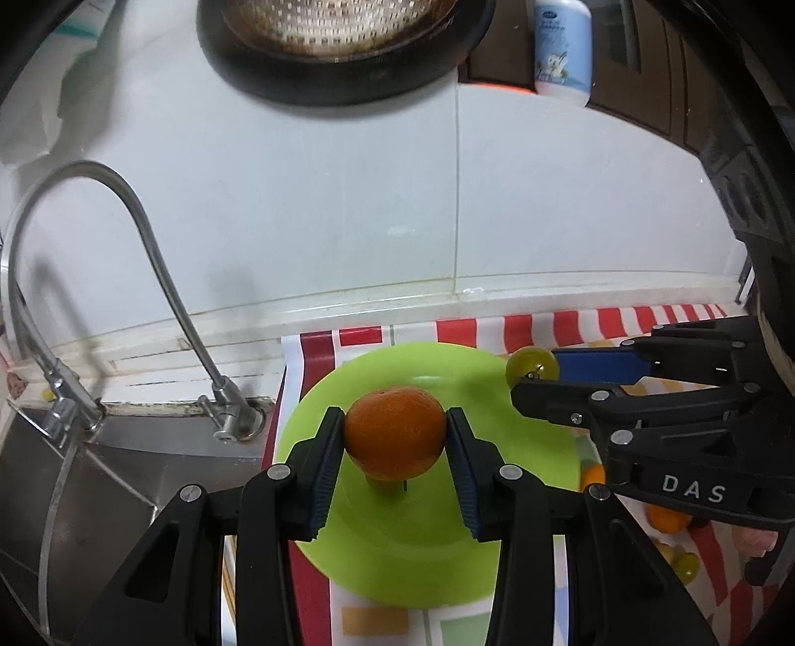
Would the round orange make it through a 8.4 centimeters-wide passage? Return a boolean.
true
